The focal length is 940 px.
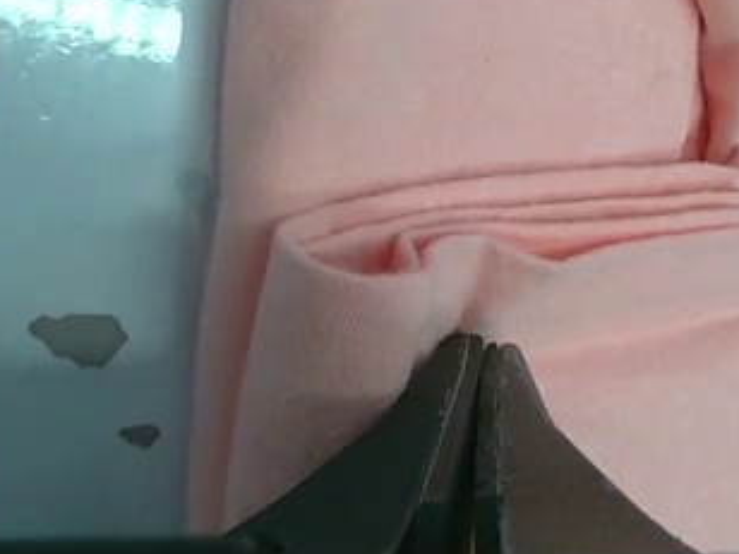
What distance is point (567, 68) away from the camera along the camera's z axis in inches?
5.94

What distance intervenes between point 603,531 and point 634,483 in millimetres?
118

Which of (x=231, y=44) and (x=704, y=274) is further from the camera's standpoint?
(x=704, y=274)

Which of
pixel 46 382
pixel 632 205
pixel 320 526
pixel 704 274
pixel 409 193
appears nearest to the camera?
pixel 320 526

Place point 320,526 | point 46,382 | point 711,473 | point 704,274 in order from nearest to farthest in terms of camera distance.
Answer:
point 320,526, point 46,382, point 704,274, point 711,473

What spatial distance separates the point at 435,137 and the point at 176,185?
0.04 metres

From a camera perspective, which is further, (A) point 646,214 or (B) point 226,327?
(A) point 646,214

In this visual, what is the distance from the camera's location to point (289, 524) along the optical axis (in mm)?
82

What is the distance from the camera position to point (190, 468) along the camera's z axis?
5.03 inches

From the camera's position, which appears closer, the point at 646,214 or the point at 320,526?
the point at 320,526

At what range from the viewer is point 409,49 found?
0.427 ft

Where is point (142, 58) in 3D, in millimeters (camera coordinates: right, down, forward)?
(-25, -25, 109)

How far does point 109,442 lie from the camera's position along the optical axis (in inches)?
4.70

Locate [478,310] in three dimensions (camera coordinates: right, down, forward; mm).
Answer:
(17, 5, 146)

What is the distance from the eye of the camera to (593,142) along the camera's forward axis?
6.27 inches

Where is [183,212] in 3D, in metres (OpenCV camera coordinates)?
(-0.022, -0.008, 0.118)

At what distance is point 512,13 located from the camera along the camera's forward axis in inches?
5.55

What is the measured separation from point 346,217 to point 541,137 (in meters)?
0.04

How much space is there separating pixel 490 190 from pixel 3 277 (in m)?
0.07

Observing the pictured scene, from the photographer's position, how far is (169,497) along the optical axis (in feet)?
0.42

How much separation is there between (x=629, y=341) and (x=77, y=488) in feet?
0.34

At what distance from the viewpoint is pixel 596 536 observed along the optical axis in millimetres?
75

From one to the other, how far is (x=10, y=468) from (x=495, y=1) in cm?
8.9
